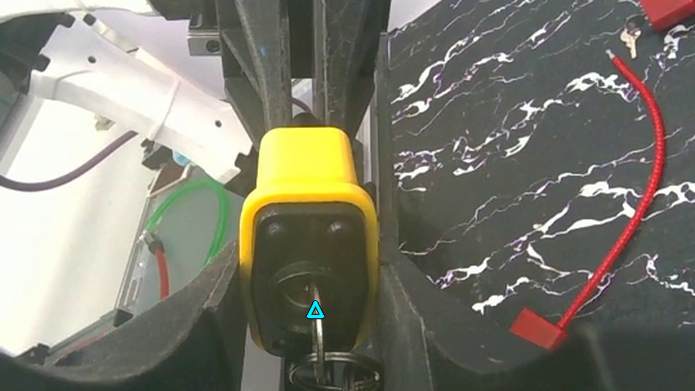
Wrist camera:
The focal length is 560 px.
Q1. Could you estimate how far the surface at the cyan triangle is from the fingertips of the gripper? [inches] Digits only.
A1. 1.2

